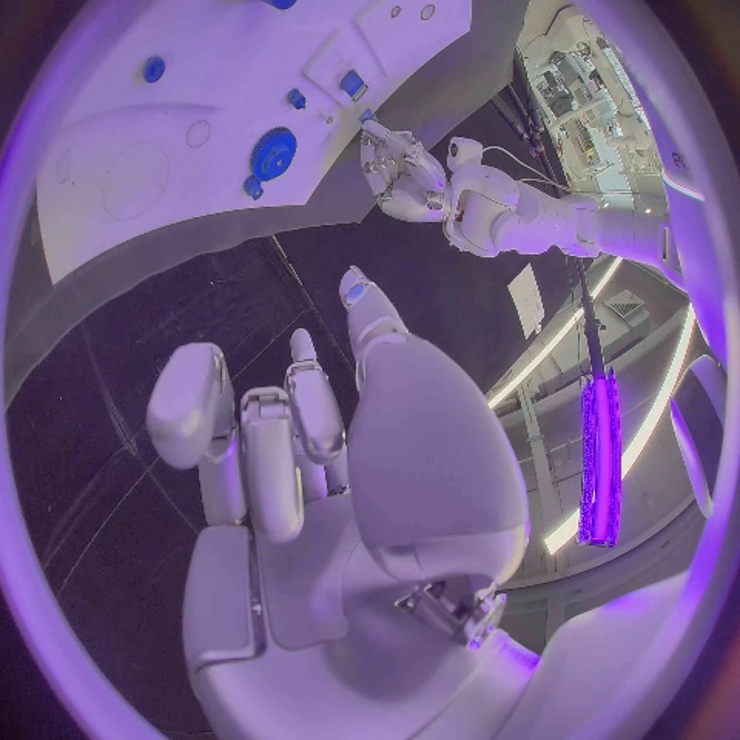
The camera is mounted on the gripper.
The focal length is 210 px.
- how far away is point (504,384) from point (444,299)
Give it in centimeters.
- Between point (444,299) and point (504,384), the distance is 180.3 cm.
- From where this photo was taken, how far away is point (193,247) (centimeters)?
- Looking through the camera, point (193,247) is about 21.2 cm away.
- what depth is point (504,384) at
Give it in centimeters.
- From the viewpoint of this photo, point (504,384) is 217.8 cm away.
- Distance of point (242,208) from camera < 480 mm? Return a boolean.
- true
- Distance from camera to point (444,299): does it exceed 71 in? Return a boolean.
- false
